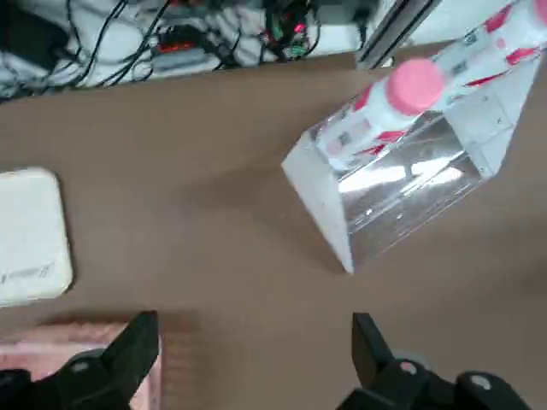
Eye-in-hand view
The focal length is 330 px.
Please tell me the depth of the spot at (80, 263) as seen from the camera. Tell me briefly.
That's 57.2 cm.
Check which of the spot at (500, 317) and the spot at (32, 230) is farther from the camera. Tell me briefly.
The spot at (500, 317), by depth.
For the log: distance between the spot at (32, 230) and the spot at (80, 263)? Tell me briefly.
Approximately 9.9 cm.
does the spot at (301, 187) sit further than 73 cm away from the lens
No
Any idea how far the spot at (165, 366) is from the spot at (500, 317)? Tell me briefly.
Approximately 64.4 cm.
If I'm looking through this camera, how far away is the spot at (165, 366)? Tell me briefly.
Approximately 57.3 cm.
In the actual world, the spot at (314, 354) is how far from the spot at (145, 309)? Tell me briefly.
31.4 cm
